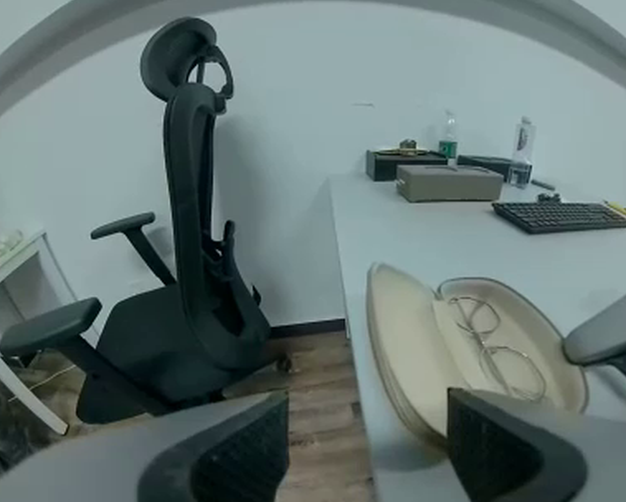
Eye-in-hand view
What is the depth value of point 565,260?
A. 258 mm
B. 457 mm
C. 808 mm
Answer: A
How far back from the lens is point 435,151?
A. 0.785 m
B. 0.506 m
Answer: A
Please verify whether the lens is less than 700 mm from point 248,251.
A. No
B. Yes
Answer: A
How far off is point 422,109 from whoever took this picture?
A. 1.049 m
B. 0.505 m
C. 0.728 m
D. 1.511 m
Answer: C
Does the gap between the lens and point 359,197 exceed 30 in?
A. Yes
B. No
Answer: B
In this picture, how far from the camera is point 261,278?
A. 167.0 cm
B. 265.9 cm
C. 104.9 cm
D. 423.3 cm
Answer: C
